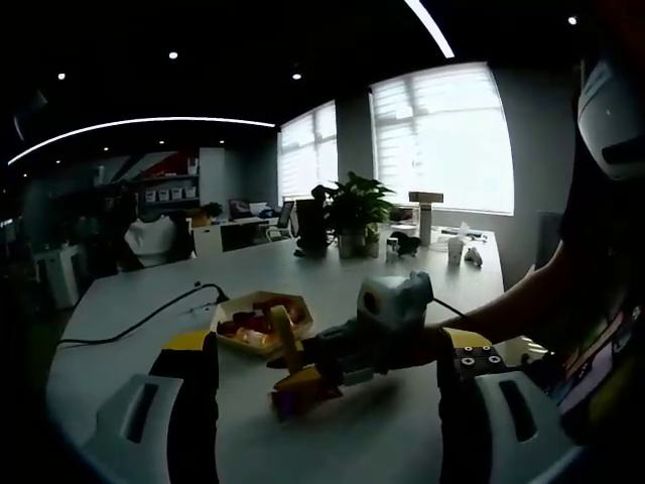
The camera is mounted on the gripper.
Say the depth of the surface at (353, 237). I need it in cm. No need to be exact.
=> 89 cm
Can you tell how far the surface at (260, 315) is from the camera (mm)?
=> 401 mm
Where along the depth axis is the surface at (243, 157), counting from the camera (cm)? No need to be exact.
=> 478 cm
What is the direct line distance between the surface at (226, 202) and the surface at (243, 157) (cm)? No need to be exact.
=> 123 cm
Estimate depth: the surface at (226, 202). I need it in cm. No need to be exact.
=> 458 cm
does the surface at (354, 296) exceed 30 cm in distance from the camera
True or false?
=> true
